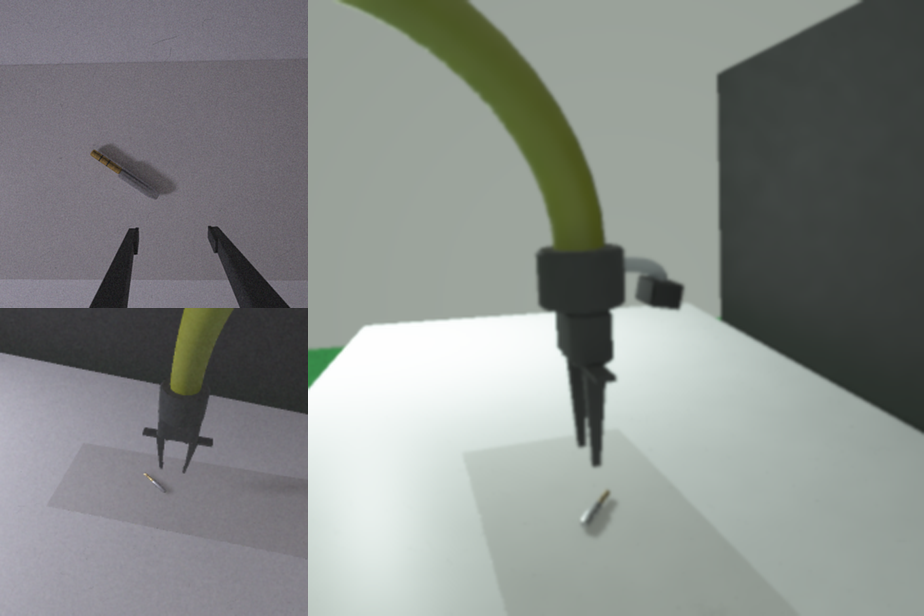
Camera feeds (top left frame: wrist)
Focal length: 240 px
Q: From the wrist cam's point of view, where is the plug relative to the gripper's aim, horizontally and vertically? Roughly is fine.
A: 3 cm left, 1 cm up
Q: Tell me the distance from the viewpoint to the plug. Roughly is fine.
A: 20 cm
